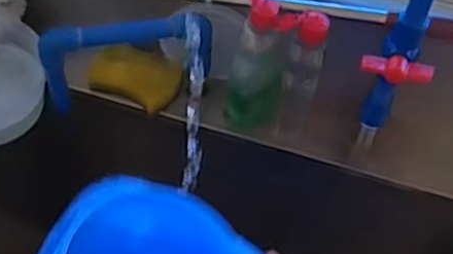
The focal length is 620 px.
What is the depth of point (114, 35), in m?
0.66
